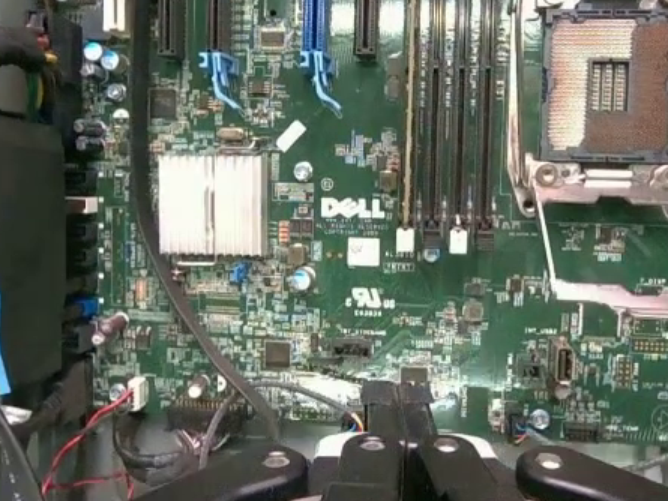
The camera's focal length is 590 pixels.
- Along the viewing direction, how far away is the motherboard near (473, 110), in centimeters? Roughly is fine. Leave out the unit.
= 24
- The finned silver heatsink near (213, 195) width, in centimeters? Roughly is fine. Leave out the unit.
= 5
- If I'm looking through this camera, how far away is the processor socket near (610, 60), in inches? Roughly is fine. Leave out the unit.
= 9
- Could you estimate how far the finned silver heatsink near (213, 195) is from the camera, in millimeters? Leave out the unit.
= 244
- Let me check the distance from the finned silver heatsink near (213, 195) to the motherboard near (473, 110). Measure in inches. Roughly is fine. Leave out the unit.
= 4
